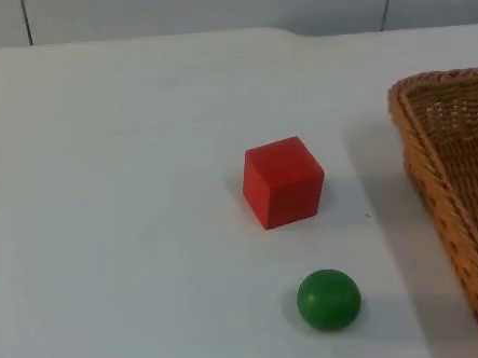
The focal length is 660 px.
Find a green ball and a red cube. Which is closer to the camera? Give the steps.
Green ball: pixel (328, 298), depth: about 45.4 cm
Red cube: pixel (283, 181), depth: about 51.3 cm
Depths: 45.4 < 51.3
Closer: green ball
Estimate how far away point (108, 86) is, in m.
0.690
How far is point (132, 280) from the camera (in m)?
0.516
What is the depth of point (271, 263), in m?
0.520
